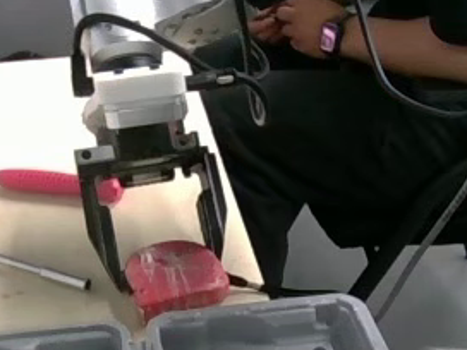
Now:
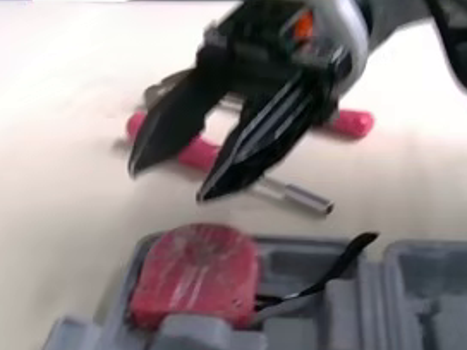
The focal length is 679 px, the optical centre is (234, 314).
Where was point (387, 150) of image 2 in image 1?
[139, 211]
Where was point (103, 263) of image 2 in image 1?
out of view
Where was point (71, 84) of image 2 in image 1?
out of view
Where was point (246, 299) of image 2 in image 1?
out of view
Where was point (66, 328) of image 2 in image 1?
out of view
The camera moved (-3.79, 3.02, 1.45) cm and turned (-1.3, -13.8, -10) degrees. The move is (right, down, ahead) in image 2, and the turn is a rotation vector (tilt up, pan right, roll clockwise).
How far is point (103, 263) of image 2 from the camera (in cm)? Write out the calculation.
Same point in image 1: out of view, so can't triangulate
Depth ≈ 36.3 cm
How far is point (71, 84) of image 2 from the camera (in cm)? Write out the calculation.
Same point in image 1: out of view, so can't triangulate
Depth ≈ 55.7 cm
